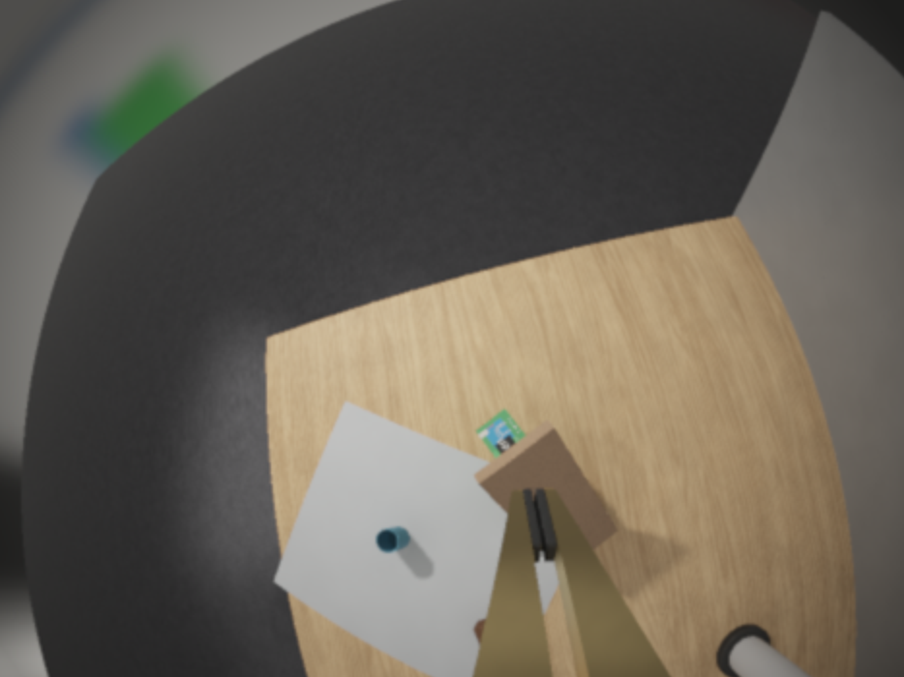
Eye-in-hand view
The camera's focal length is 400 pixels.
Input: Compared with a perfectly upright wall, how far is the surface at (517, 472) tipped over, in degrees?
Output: about 42°
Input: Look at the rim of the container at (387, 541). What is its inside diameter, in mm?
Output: about 33mm
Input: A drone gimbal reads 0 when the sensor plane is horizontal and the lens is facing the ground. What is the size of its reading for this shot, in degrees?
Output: about 25°
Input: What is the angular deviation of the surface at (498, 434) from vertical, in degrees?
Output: about 90°
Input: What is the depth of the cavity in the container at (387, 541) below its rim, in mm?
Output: about 44mm
